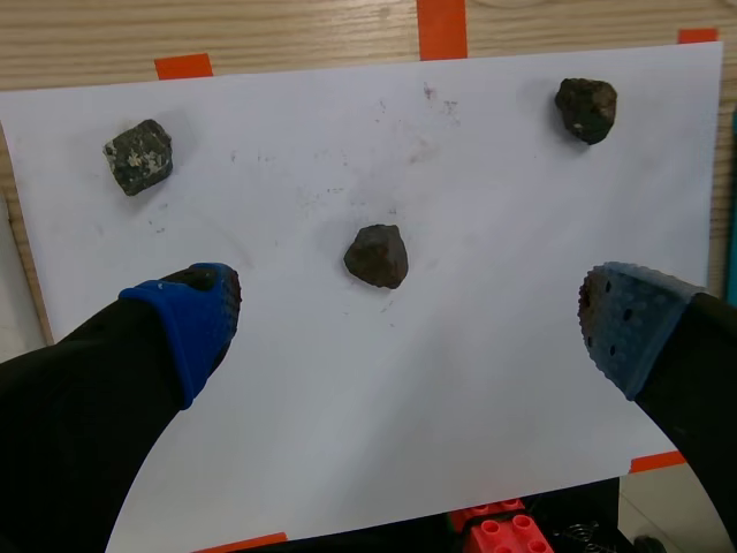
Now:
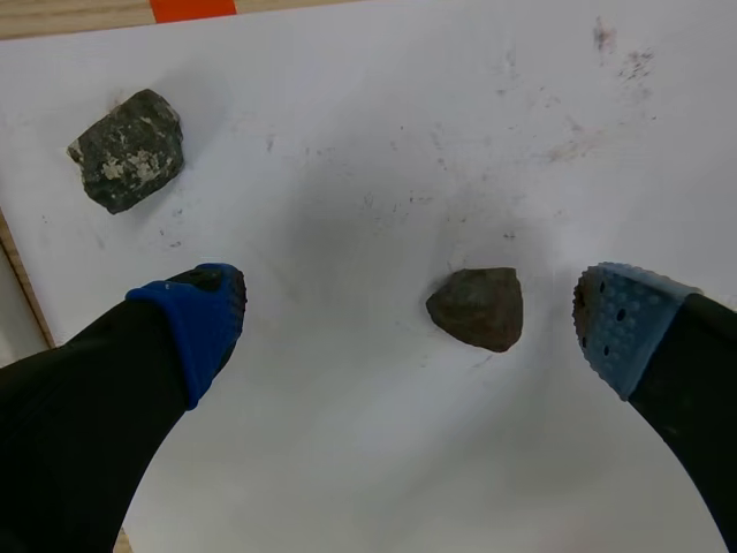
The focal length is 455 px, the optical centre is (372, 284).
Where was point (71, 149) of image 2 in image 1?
[106, 147]
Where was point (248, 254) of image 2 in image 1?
[215, 233]
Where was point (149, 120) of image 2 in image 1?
[155, 135]
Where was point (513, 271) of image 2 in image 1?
[397, 228]
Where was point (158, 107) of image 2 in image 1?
[159, 129]
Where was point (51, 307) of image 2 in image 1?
[49, 287]
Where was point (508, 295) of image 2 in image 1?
[395, 240]
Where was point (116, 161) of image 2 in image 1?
[137, 155]
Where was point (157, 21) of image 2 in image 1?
[160, 79]
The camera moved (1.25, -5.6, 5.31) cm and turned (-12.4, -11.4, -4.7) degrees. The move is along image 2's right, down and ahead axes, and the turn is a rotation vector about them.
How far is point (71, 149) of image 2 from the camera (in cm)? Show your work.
Same point in image 1: (106, 147)
Lens distortion: small
With the camera's turn undone = (106, 147) rotated by (12.4, 11.4, 4.7) degrees = (213, 30)
Shift in x = 213 - 71 = 142 px
Pixels from centre = 213 - 372 = -159 px
Depth = (focal length * move right - pixels from centre * move ahead) / shift = (455 * 1.25 - (-159) * 5.31) / 142 = (568.75 - (-844.29)) / 142 = 1413.04 / 142 = 10.0 cm
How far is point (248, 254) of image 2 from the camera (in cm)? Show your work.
Same point in image 1: (215, 233)
Lens distortion: small
With the camera's turn undone = (215, 233) rotated by (12.4, 11.4, 4.7) degrees = (315, 125)
Shift in y = 125 - 254 = -129 px
Pixels from centre = 125 - 284 = -159 px
Depth = (focal length * move down - pixels from centre * move ahead) / shift = (455 * (-5.6) - (-159) * 5.31) / (-129) = (-2548 - (-844.29)) / (-129) = -1703.71 / (-129) = 13.2 cm
